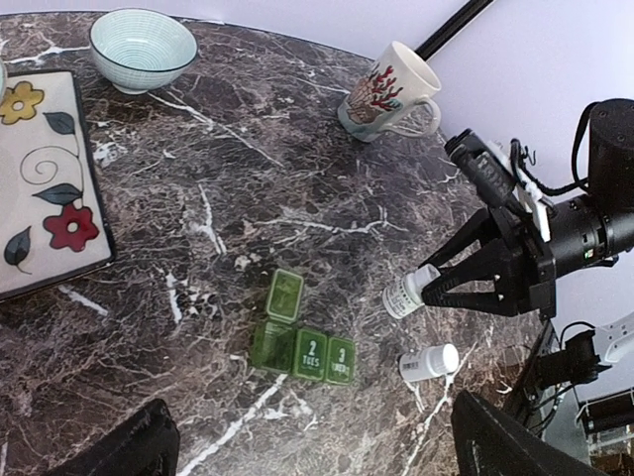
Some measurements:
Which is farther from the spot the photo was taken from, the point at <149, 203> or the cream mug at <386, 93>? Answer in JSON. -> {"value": "cream mug at <386, 93>"}
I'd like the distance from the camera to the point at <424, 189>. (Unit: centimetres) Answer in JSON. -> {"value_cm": 53.5}
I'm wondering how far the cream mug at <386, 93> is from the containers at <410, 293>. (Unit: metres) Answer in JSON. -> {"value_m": 0.275}
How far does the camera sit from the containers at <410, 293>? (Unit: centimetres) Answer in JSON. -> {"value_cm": 27.0}
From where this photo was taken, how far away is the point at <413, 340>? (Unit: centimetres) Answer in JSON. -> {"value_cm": 36.8}
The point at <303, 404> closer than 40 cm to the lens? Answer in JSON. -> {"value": true}
